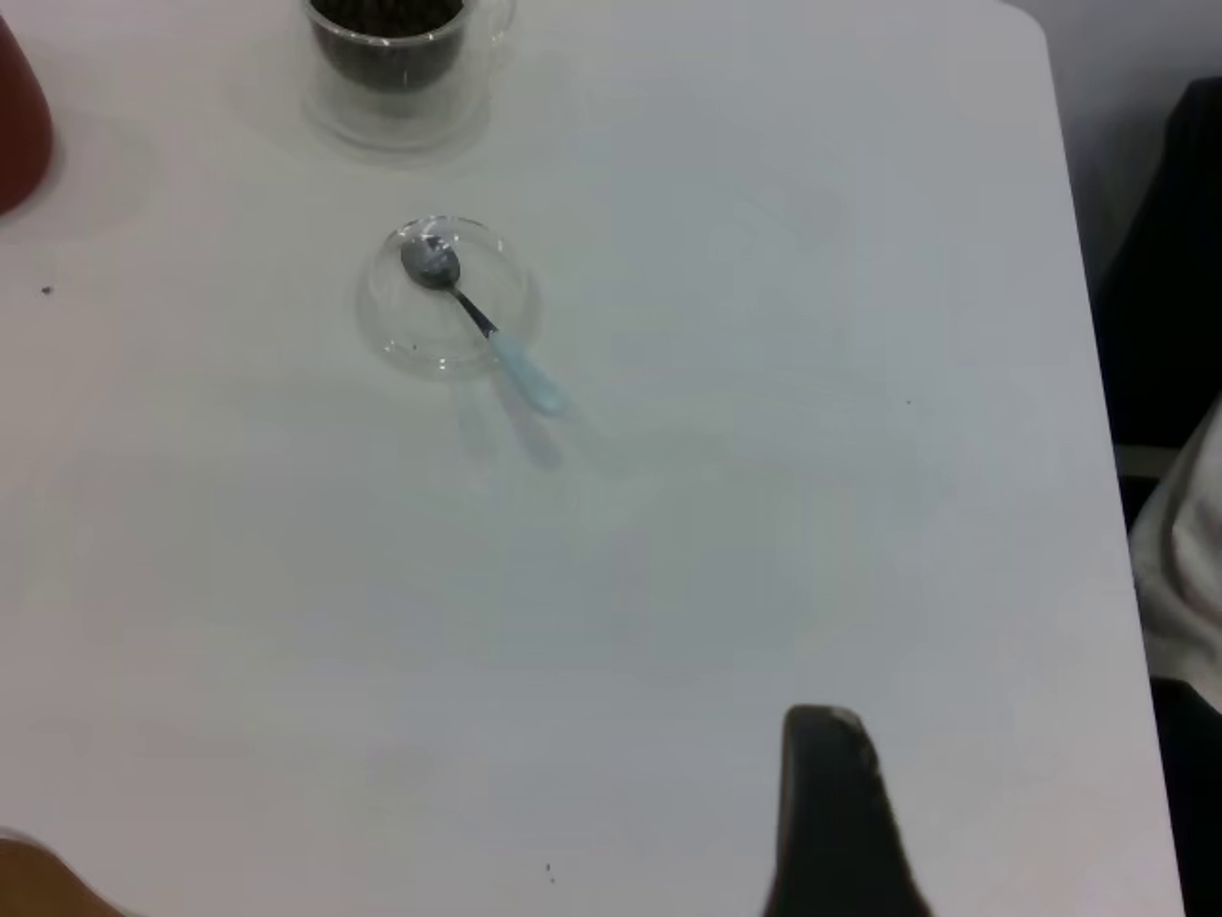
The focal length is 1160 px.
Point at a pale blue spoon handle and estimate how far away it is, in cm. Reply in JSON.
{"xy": [527, 377], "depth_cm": 54.8}
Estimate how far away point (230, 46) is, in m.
0.629
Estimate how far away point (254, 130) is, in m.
0.602
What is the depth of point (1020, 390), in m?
0.578
